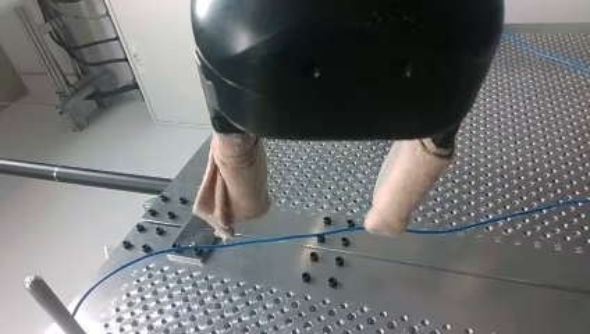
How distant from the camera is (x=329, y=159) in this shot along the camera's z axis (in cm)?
63.4

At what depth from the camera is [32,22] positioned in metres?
1.909

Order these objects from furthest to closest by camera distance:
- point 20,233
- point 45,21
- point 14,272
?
point 45,21 > point 20,233 > point 14,272

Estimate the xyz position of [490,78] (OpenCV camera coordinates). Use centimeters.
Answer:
(34.0, -18.1, 75.8)

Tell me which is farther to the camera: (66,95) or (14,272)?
(66,95)

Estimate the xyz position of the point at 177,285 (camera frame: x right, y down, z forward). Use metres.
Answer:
(-0.140, 0.121, 0.484)

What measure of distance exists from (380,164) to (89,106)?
2.136 m

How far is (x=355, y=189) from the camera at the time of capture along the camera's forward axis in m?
0.573

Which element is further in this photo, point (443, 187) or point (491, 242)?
point (443, 187)

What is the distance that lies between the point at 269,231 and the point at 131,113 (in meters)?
1.967

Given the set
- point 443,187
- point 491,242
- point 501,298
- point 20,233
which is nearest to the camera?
point 501,298

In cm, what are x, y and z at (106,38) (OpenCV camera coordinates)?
(-98.4, -72.2, 215.9)

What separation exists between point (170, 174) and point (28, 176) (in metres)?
1.016

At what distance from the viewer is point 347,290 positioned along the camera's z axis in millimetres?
450

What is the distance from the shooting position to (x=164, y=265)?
51.1 centimetres

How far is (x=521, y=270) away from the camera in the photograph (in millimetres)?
443

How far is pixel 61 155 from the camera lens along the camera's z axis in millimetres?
2018

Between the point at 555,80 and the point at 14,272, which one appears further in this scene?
the point at 14,272

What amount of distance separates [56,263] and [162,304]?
52.05 inches

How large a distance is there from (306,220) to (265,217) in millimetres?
56

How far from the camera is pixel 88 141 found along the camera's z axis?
2087 mm

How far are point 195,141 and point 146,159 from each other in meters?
0.229

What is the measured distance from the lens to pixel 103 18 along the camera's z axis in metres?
2.093
